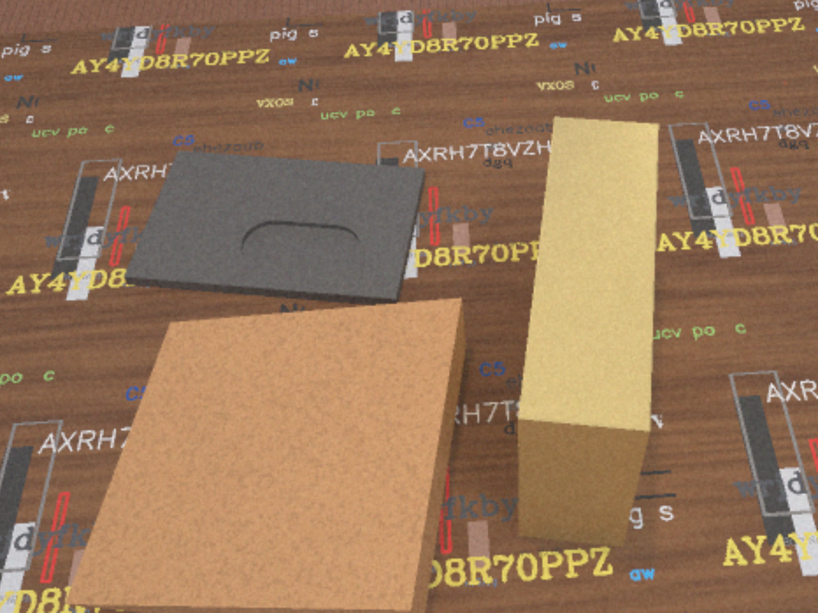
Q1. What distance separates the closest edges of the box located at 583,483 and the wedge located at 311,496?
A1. About 4 centimetres

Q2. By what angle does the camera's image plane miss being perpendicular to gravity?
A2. About 36°

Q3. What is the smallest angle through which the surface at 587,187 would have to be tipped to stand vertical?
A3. About 90°

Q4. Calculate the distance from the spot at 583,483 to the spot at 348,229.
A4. About 23 centimetres

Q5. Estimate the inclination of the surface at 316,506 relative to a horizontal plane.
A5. About 15°

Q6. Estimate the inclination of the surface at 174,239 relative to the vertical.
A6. About 90°

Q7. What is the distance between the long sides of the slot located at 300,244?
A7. About 3 centimetres

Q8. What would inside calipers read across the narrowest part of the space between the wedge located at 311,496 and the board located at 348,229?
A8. About 2 centimetres

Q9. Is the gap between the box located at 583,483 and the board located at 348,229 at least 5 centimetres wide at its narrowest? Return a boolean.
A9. True

